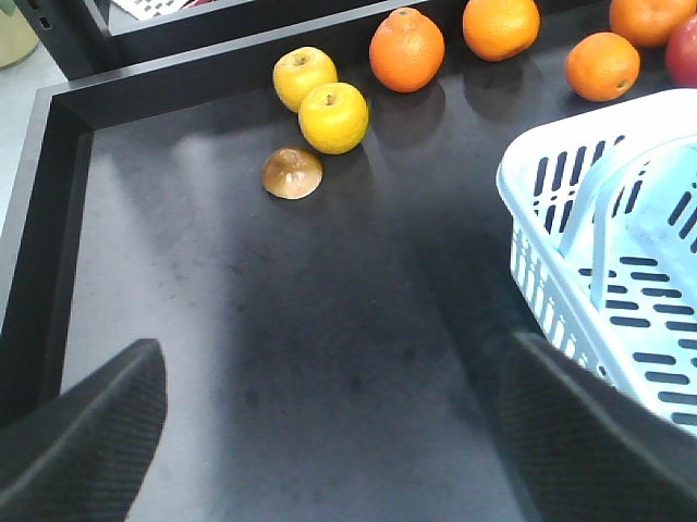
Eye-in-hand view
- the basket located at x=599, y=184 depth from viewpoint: 30 centimetres
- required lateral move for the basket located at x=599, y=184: Right
